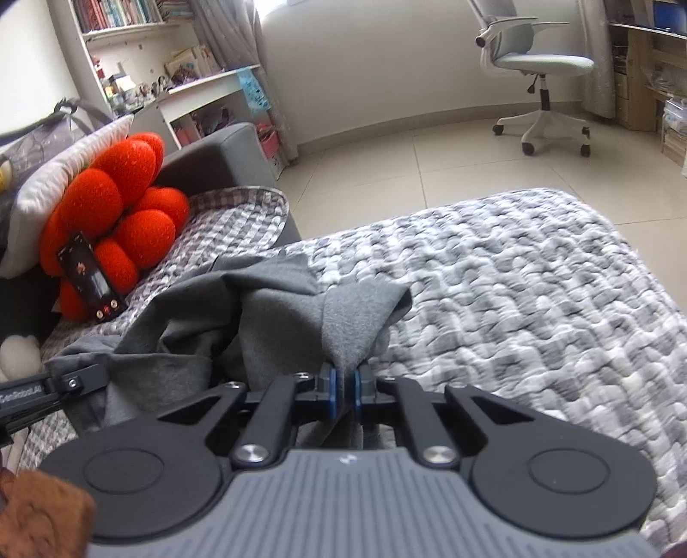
Estimate the camera's range to the surface at 493,343. Answer in centimeters.
Close to 20.3 centimeters.

Is the distance from the camera to the bed cover at 515,279 greater than the distance to the surface at 196,37?
Nope

What's the range from the camera to the surface at 194,92 (centimeters)?
Roughly 108.1 centimeters.

Does the surface at 269,207 appear deeper in the image than the surface at 542,114?
Nope

Give me the depth of the surface at 206,303. Answer in centimeters.
The camera is 19.0 centimeters from the surface at 206,303.

Along the viewing direction, how far away is the surface at 227,42 (centimeters)?
About 144.1 centimeters.

